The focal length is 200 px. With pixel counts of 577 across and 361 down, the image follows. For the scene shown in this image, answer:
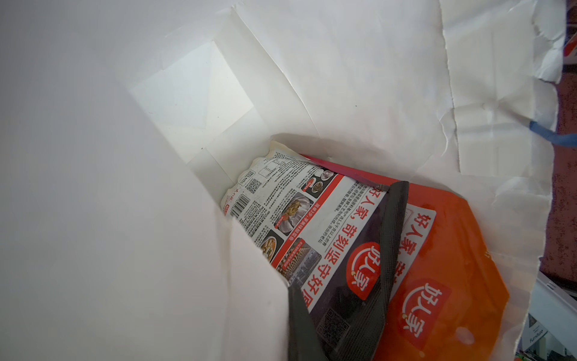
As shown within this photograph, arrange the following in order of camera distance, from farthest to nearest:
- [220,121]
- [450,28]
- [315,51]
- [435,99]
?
1. [220,121]
2. [315,51]
3. [435,99]
4. [450,28]

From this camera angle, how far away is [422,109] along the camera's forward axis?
5.20 inches

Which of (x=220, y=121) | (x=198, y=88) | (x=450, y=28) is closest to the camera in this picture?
(x=450, y=28)

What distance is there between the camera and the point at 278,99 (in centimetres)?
21.4

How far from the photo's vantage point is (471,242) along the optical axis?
141mm

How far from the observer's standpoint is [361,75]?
141 millimetres

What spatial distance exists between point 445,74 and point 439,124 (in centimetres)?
3.2

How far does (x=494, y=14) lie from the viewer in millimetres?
88

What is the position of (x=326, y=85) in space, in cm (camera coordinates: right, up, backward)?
(3.3, 7.2, -16.7)

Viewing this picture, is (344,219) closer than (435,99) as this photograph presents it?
No

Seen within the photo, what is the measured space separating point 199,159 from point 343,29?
18.7 cm

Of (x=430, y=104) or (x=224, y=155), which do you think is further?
(x=224, y=155)

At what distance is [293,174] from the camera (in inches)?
7.96

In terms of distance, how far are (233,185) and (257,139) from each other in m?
0.063

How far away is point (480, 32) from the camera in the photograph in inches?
3.66

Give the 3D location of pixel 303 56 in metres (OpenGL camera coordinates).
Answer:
(0.014, 0.088, -0.156)

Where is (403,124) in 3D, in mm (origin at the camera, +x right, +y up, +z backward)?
(86, 38, -149)

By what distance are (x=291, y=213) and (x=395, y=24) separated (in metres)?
0.137

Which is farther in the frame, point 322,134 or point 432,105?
point 322,134

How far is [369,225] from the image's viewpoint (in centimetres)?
15.2

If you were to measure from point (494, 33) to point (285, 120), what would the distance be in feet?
0.549

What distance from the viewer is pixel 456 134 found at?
4.98 inches

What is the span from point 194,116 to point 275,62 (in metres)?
0.100
